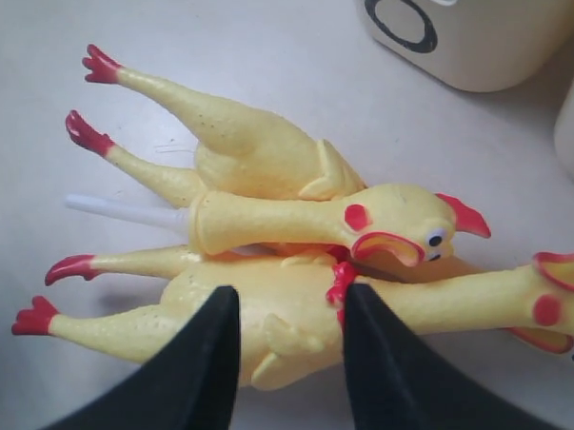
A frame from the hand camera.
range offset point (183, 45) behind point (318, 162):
14.4 cm
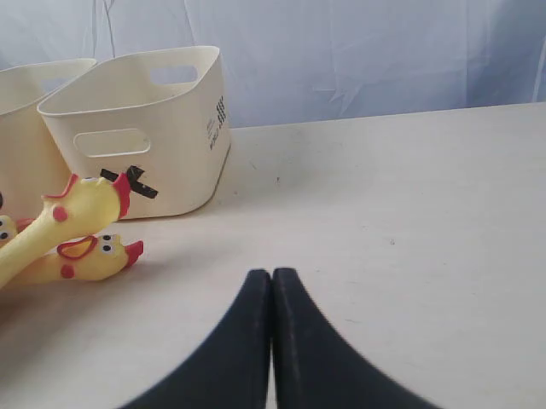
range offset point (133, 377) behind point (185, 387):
25.2 cm
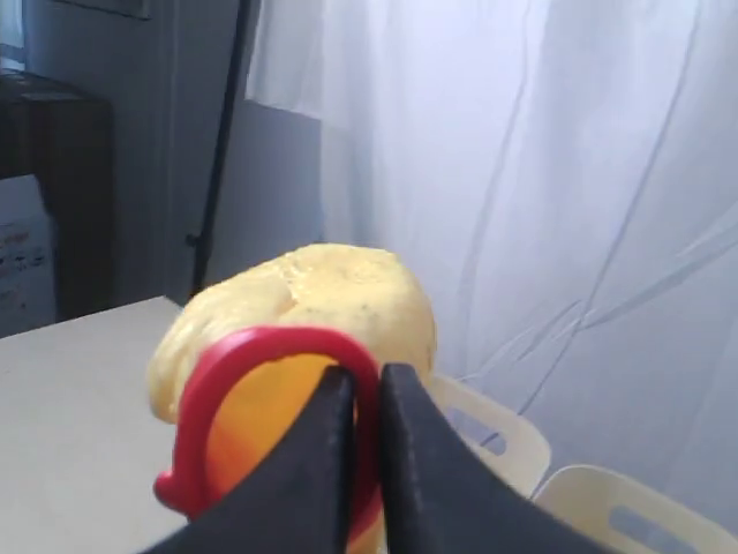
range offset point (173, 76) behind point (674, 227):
78.9 cm
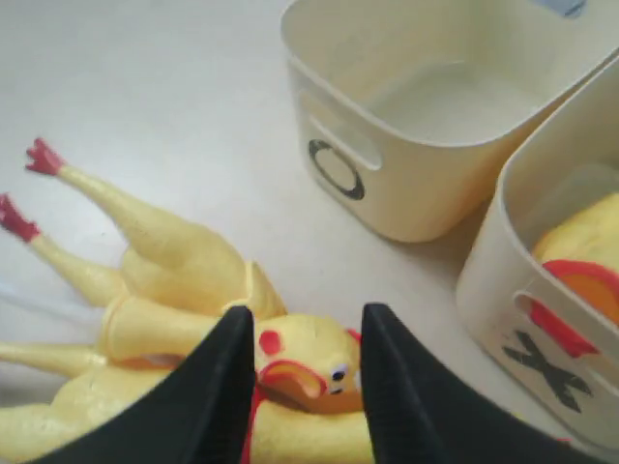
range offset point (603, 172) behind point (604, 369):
17.5 cm
